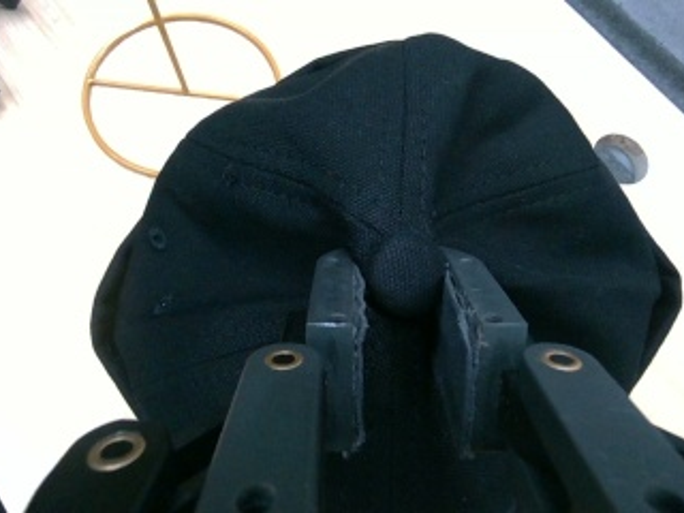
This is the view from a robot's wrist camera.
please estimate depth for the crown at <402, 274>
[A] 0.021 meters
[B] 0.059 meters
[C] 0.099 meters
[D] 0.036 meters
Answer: C
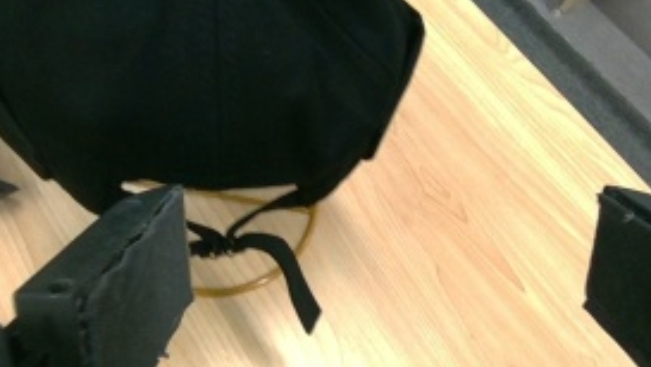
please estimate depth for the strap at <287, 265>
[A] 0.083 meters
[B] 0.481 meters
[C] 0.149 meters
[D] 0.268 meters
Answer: D
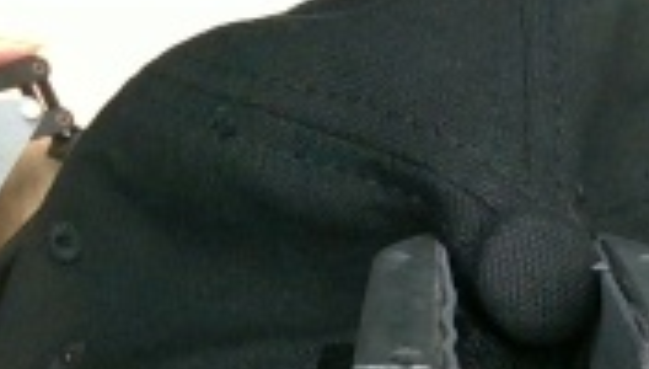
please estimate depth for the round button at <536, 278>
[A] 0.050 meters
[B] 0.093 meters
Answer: B
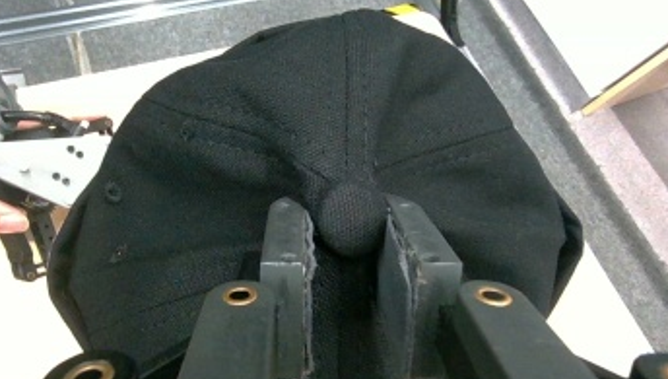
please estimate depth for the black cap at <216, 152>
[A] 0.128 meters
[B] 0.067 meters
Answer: A
